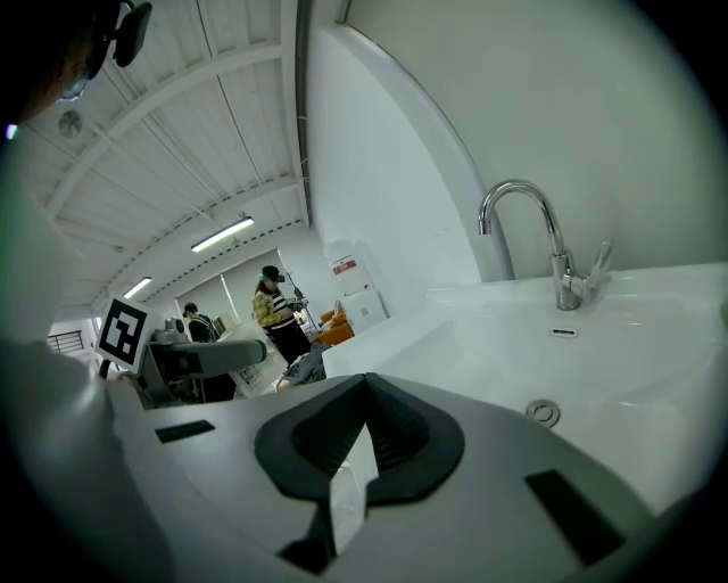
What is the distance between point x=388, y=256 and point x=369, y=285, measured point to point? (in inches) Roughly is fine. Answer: 19 inches.
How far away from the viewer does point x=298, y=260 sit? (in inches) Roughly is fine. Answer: 149 inches.
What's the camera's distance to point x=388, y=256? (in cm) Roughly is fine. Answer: 104 centimeters.
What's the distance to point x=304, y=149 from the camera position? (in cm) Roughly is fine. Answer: 183 centimeters.
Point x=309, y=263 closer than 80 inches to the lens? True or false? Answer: False.
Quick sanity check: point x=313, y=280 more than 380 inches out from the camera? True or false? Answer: False.
